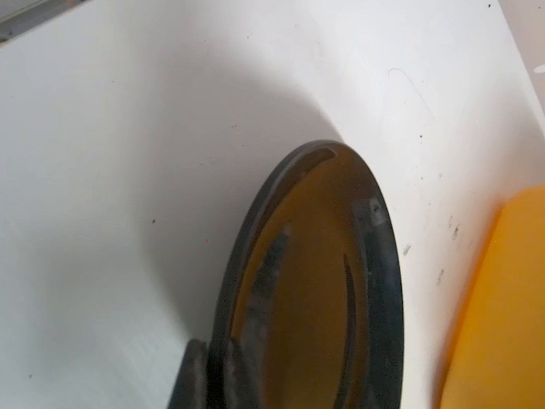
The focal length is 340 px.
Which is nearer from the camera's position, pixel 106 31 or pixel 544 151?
pixel 106 31

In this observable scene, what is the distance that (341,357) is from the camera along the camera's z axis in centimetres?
17.9

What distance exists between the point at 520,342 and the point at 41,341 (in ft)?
0.791

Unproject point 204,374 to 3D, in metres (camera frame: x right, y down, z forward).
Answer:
(-0.017, 0.037, 0.083)

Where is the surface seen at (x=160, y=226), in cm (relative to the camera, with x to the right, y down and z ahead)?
(-4.6, 0.8, 13.1)

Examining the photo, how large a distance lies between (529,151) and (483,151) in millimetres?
90

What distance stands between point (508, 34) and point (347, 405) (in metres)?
0.355

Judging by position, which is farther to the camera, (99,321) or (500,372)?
(500,372)

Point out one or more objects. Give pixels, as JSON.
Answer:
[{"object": "black plate", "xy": [304, 284]}]

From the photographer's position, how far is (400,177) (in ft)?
0.773

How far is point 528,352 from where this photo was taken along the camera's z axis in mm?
219

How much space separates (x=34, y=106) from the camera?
0.102 metres

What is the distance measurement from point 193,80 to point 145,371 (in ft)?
0.363

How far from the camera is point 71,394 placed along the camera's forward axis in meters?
0.111

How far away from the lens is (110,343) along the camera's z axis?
0.119 metres

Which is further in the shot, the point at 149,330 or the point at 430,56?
the point at 430,56

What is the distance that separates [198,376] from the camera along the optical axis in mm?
81

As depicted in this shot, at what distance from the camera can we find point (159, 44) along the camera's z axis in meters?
0.131
